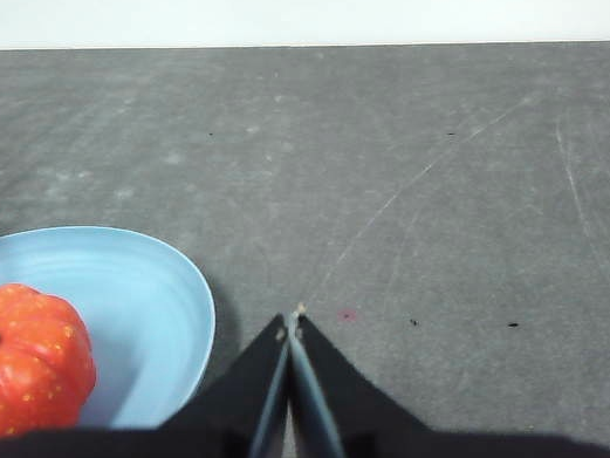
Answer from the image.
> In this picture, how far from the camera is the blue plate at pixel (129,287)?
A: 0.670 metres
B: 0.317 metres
B
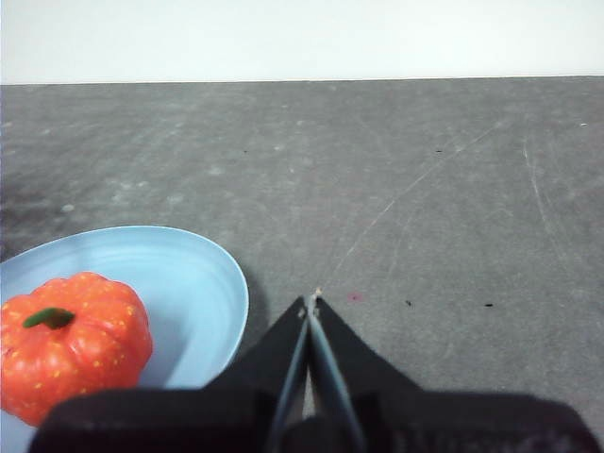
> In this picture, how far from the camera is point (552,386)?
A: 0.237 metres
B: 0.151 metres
A
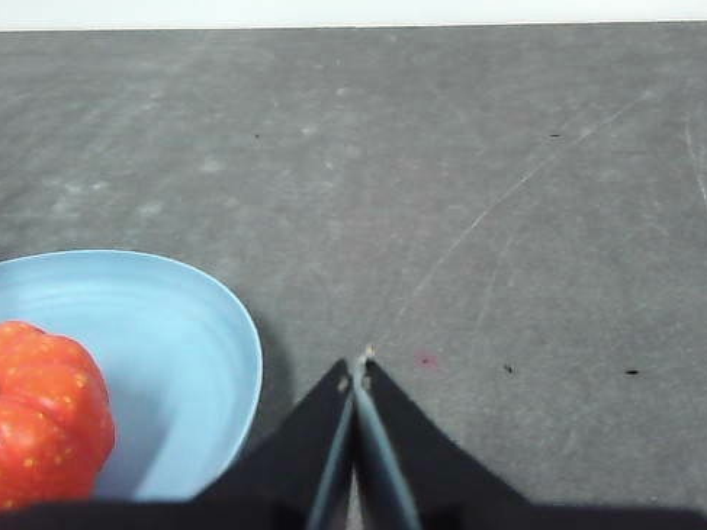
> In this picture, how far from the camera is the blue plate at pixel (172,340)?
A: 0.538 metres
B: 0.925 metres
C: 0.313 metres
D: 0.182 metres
C
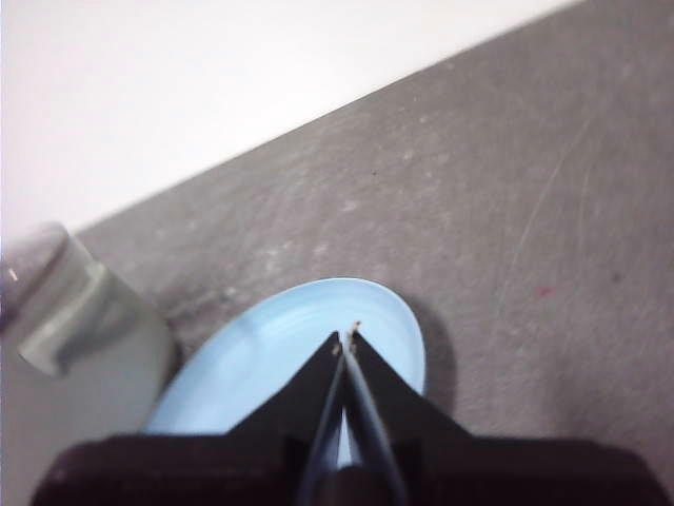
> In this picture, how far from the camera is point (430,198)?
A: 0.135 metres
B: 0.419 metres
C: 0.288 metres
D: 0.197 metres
B
